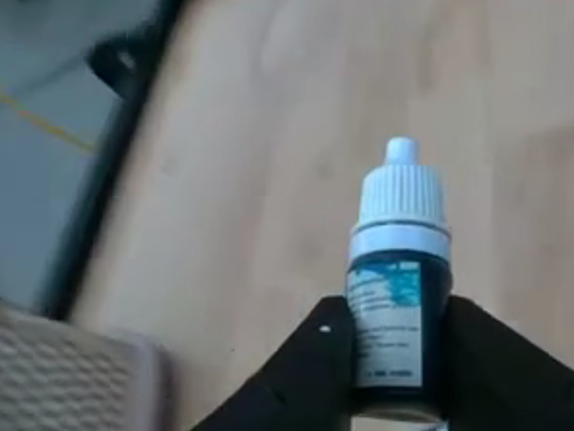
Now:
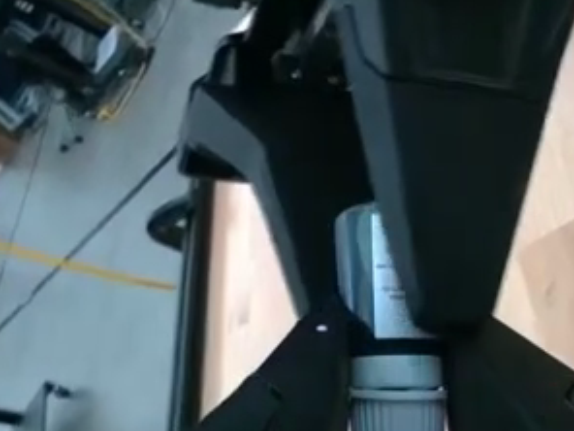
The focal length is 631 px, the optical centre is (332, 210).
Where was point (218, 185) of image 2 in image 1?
[179, 31]
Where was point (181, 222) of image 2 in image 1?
[125, 59]
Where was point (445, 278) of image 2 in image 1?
moved
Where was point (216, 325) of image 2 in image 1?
[140, 170]
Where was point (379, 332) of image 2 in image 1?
moved
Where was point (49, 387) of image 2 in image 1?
out of view
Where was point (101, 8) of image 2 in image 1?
out of view
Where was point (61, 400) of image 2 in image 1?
out of view
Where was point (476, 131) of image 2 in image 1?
moved
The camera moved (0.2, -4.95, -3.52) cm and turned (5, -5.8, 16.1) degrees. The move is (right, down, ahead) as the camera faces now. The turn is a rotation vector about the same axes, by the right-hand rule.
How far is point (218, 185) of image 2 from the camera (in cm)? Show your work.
Same point in image 1: (179, 31)
Lens distortion: small
Without the rotation = (179, 31) rotated by (-5, 5.8, -16.1) degrees = (212, 130)
Disparity in y = 130 − 185 = -55 px
Pixels from centre = 130 − 210 = -80 px
Depth = (focal length × move down − pixels from centre × move ahead) ÷ disparity = (631 × (-4.95) − (-80) × (-3.52)) ÷ (-55) = (-3123.45 − 281.6) ÷ (-55) = -3405.05 ÷ (-55) = 61.9 cm
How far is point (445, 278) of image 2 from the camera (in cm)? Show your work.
Same point in image 1: it moved, so can't triangulate
Estimated depth ≈ 8.8 cm
